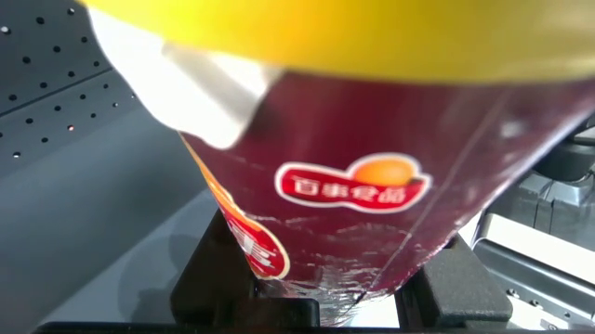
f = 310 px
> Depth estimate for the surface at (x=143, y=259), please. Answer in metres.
~0.231 metres
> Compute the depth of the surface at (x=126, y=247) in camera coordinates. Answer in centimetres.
~23.5 centimetres
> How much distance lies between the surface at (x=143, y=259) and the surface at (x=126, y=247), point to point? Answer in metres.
~0.018 metres
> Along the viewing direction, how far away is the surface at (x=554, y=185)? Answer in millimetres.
~480 millimetres
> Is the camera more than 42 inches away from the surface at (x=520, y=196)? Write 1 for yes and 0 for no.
0
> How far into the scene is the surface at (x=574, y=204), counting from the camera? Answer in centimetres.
~46.2 centimetres
